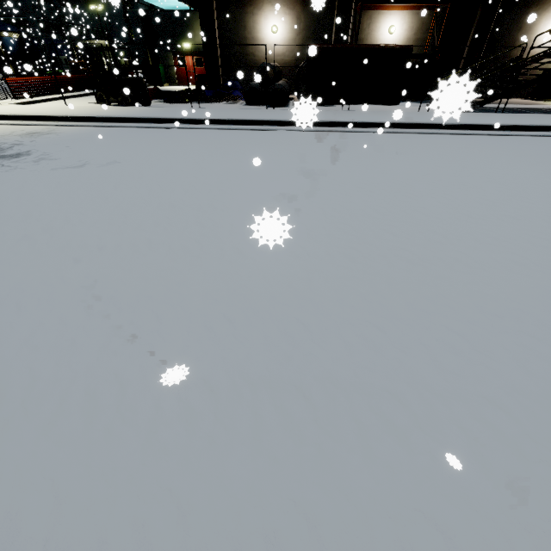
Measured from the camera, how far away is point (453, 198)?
4.66m

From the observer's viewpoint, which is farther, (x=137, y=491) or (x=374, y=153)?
(x=374, y=153)

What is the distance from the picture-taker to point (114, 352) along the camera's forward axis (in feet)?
6.99

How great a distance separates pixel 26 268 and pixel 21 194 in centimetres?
265

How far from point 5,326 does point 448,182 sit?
22.0 feet

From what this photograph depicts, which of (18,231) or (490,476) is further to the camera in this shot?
(18,231)

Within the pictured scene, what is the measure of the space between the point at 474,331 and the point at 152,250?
3391 millimetres

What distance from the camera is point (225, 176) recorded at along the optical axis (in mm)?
5520

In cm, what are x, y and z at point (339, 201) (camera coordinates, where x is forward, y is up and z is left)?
(450, 120, -105)

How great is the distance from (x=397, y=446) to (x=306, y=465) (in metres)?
0.55

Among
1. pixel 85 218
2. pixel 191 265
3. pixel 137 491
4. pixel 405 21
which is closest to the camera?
pixel 137 491

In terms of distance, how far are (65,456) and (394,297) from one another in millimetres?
2711

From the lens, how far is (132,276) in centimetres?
287

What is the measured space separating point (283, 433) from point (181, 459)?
600mm

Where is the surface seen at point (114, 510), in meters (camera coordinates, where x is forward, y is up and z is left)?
(1.38, -1.18, 0.81)

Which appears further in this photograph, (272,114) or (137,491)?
(272,114)

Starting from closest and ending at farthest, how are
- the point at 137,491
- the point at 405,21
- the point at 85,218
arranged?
the point at 137,491
the point at 85,218
the point at 405,21

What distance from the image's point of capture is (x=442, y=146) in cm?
768

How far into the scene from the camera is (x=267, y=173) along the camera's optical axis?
18.6 feet

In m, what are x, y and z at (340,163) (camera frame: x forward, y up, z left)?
(6.29, 2.56, -1.48)

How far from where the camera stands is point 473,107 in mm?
11852

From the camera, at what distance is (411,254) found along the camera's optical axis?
3268 millimetres

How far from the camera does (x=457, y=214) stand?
4125mm
